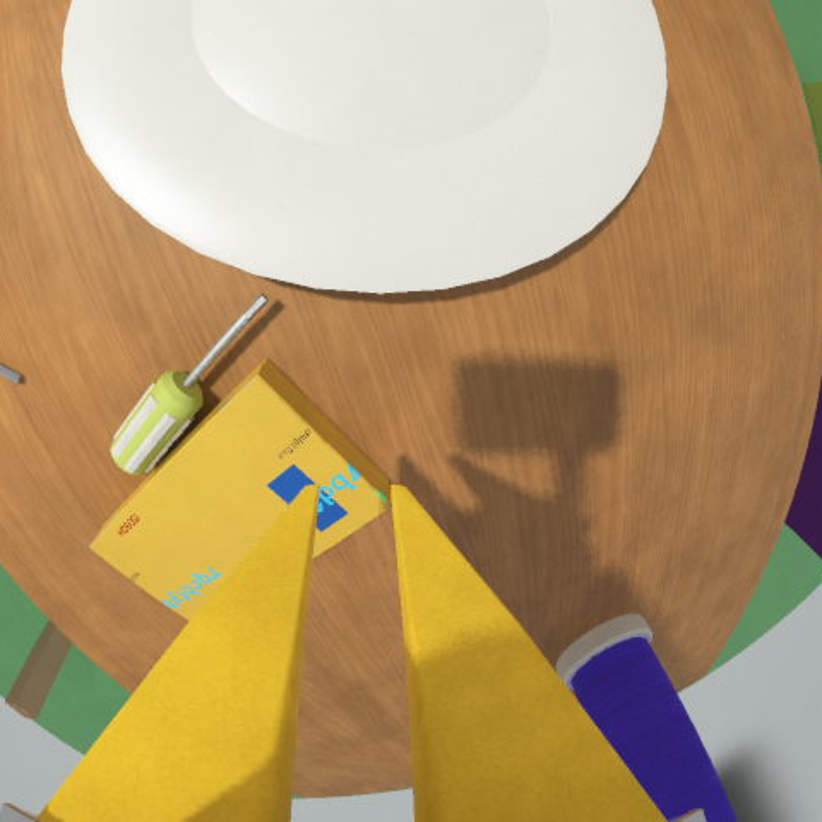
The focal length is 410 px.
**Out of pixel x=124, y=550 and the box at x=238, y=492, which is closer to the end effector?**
the box

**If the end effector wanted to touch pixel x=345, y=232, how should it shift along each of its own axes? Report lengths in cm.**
Move the gripper 0.4 centimetres to the left, 5.9 centimetres up and 6.5 centimetres forward.

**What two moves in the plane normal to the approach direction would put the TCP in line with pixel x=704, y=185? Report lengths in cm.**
Approximately 17.5 centimetres to the right and 10.6 centimetres up.

